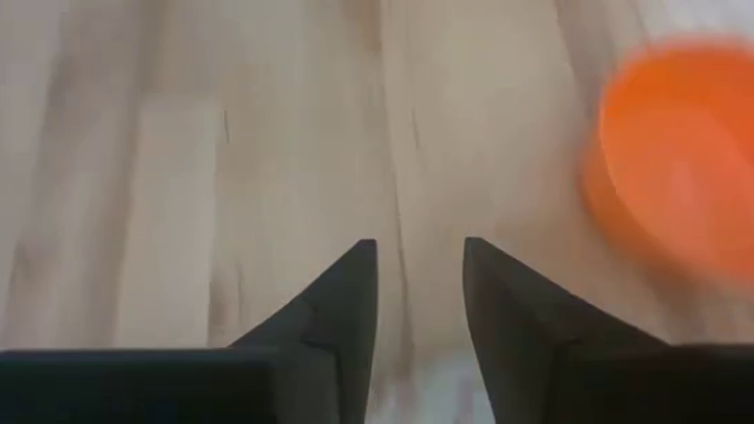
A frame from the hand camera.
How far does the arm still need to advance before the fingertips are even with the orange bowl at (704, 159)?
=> 5.0 in
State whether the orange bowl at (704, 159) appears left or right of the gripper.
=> right
